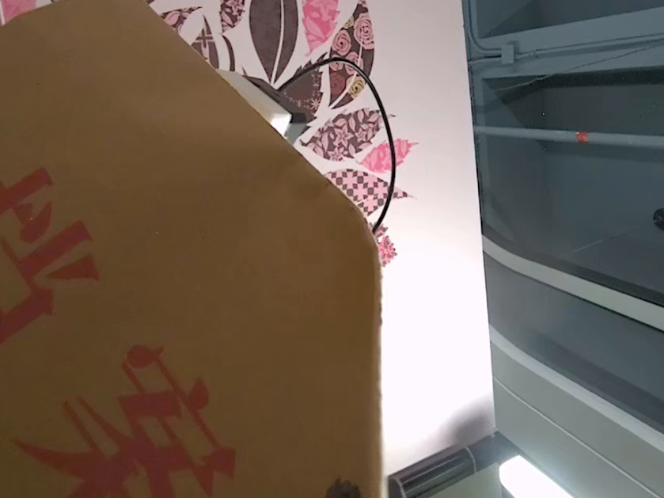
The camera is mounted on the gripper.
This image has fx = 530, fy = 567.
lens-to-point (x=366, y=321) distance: 11 centimeters
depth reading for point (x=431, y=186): 80 centimeters
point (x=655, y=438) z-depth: 207 centimeters
